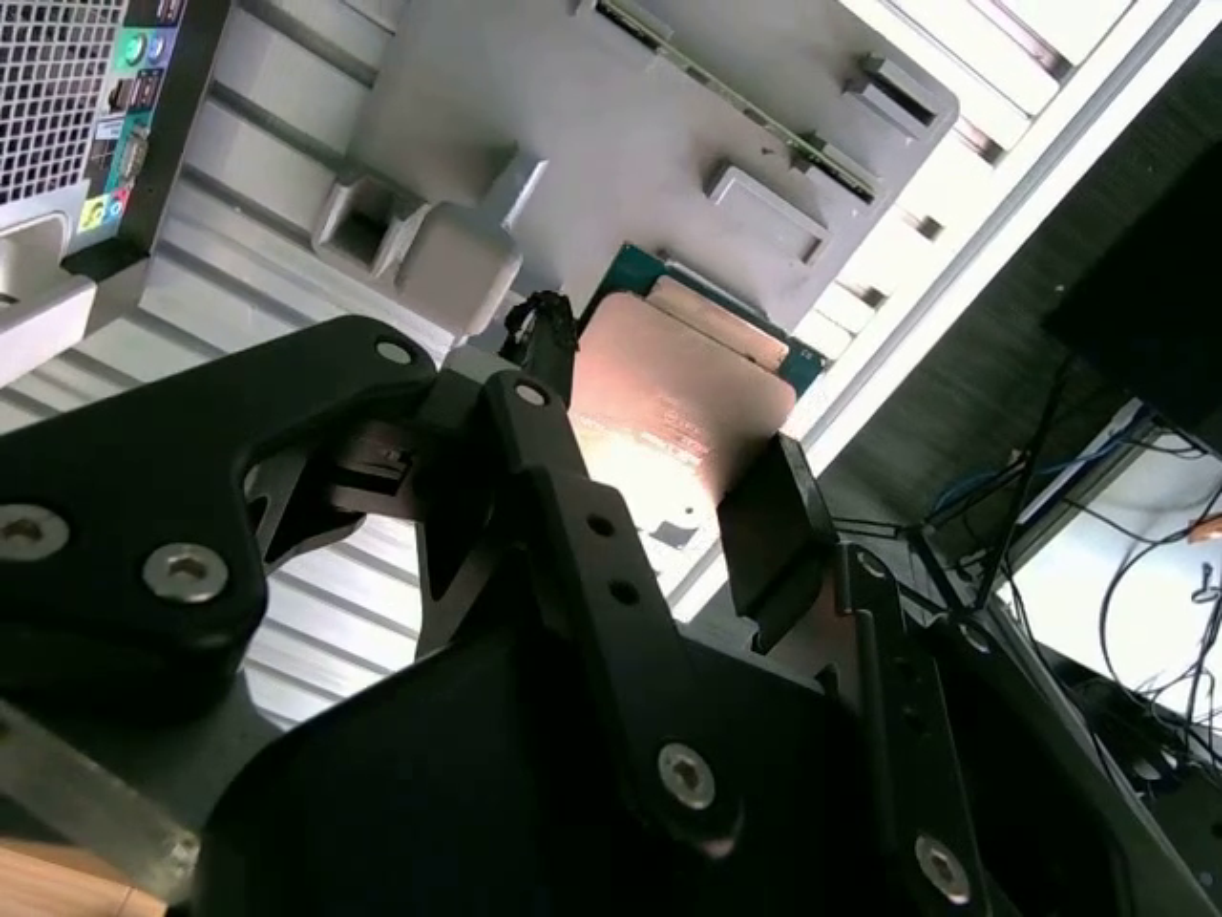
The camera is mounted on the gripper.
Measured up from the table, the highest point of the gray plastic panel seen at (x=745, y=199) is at 2.0 cm.
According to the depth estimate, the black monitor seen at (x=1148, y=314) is 106.9 cm from the camera.
